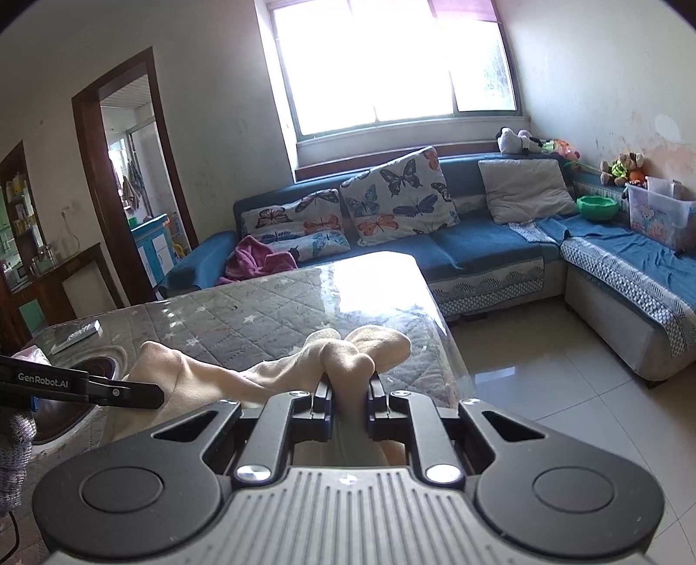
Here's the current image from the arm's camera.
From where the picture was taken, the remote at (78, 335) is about 58 cm away.
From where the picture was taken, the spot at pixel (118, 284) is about 229 cm away.
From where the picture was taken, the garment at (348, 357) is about 12 cm away.
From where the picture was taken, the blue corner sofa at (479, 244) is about 147 cm away.
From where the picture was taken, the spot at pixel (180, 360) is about 23 cm away.
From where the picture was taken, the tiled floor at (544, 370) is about 111 cm away.
